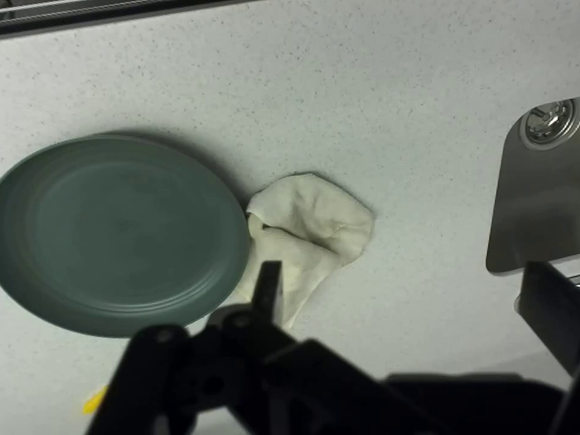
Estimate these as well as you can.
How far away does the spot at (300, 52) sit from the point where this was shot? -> It's 41 cm away.
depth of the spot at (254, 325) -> 11 cm, roughly.
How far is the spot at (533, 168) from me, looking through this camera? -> 73 cm or so.
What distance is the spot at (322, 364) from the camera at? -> Looks like 9 cm.
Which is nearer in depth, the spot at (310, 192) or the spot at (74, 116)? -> Looks like the spot at (74, 116).
